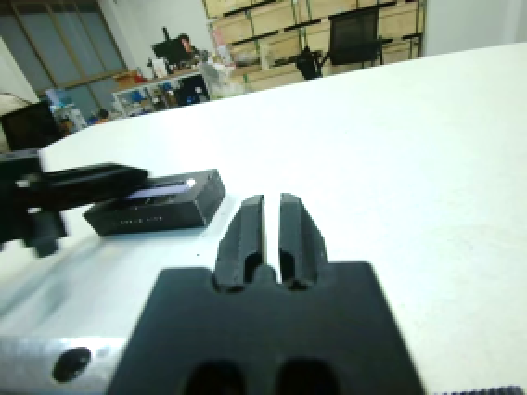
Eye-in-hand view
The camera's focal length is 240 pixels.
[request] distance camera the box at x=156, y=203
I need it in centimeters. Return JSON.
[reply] {"value_cm": 21.2}
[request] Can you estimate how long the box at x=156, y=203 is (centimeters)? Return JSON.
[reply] {"value_cm": 13.3}
